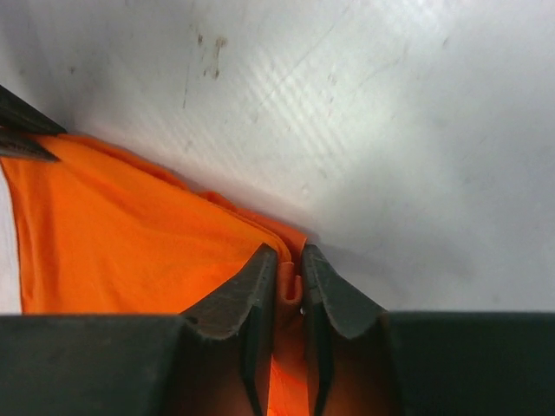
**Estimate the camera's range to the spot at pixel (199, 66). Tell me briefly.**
Around 14.3 cm.

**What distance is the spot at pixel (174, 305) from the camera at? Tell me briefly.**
About 18.1 cm.

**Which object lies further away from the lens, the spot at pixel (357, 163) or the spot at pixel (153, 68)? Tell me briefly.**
The spot at pixel (153, 68), I'd say.

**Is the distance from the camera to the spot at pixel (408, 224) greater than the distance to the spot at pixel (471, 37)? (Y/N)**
Y.

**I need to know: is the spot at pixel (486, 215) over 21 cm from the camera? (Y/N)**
N.

